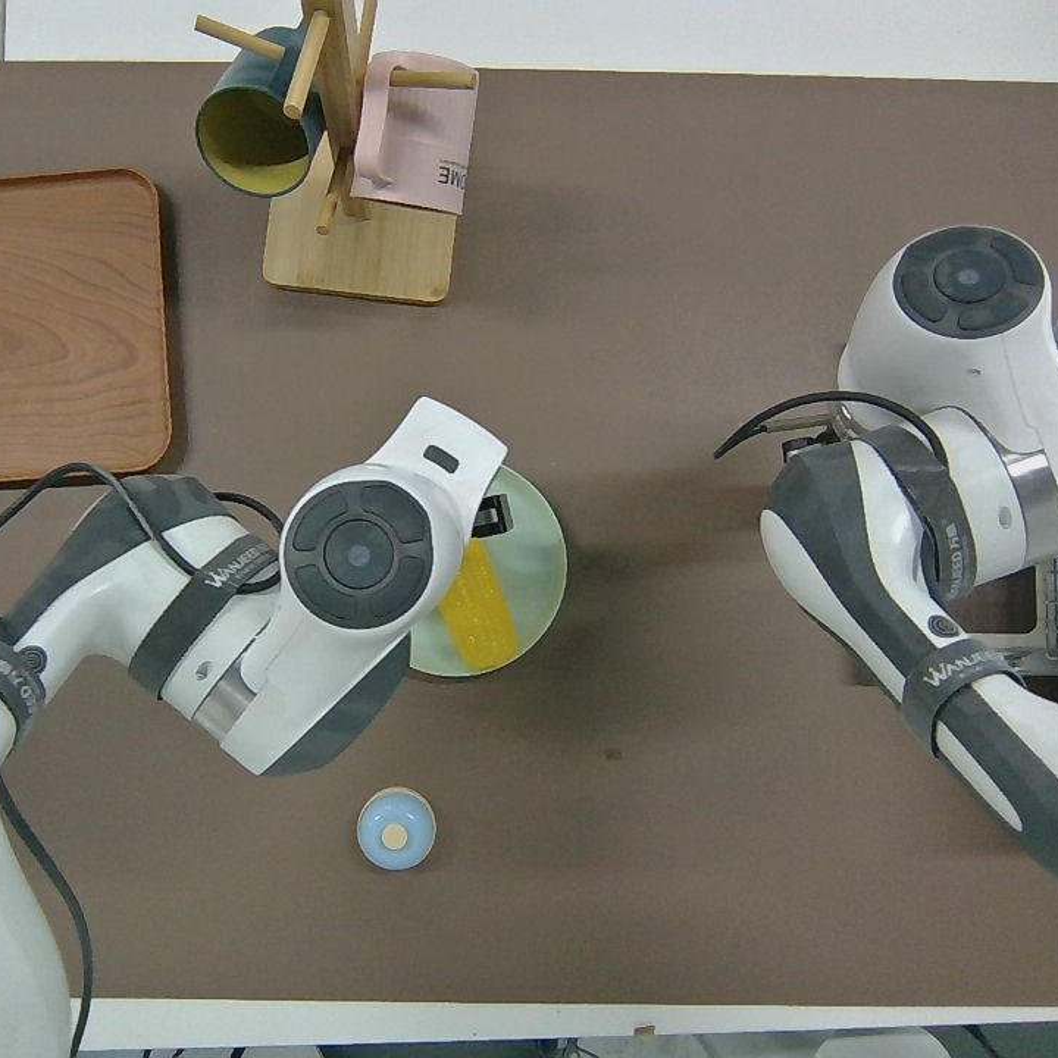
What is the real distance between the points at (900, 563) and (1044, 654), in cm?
40.3
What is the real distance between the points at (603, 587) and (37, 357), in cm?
51.7
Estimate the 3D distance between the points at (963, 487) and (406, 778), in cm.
49.5
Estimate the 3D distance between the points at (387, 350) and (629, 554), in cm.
27.2
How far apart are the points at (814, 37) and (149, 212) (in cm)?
60.6
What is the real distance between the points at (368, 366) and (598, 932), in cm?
50.9
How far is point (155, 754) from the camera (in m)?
0.840
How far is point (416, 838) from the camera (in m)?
0.799
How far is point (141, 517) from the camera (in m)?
0.497
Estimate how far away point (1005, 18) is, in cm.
89.4
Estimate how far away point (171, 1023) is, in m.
0.816
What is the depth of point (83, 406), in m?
0.850
